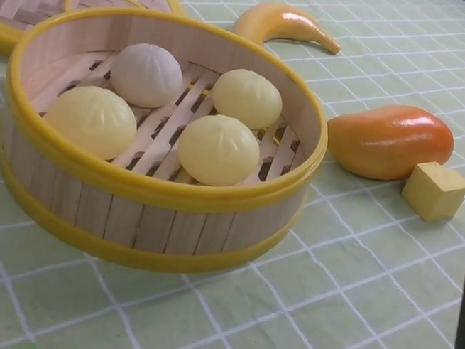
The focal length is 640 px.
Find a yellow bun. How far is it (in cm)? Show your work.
Position in the image: (89, 114)
Opposite edges: (61, 94), (128, 145)
Apparent size = √((128 - 61)² + (145 - 94)²) = 84 px
True size ≈ 5.3 cm
Distance = focal length × true size / apparent size = 640 × 5.3 / 84 = 40.4 cm
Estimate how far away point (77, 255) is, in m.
0.39
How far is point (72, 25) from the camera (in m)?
0.48
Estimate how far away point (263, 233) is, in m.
0.42
